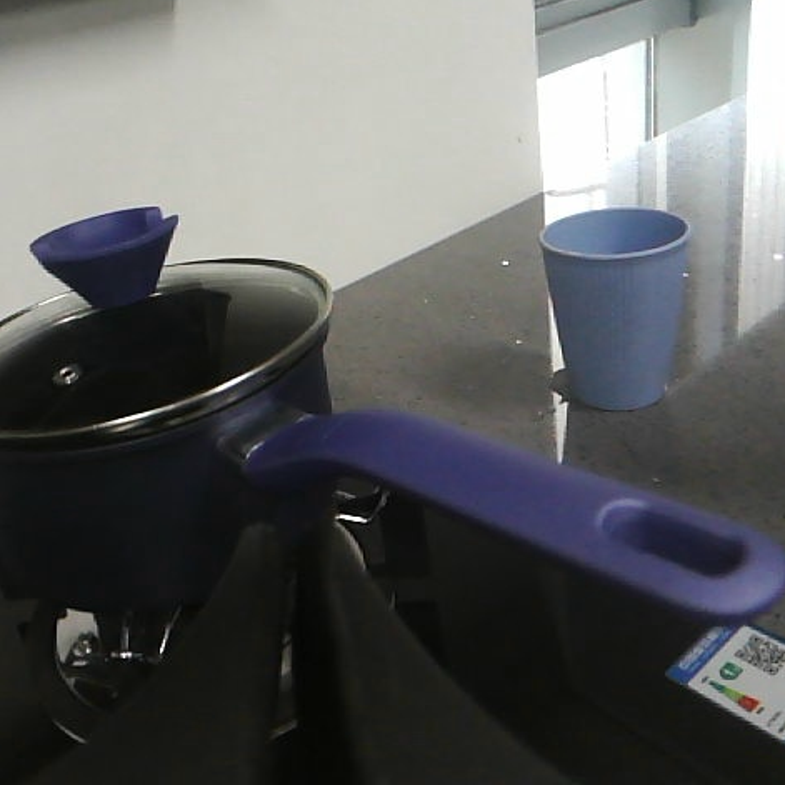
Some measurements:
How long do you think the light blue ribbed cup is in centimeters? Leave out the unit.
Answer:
12.5
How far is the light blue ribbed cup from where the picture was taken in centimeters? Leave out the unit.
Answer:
45.3
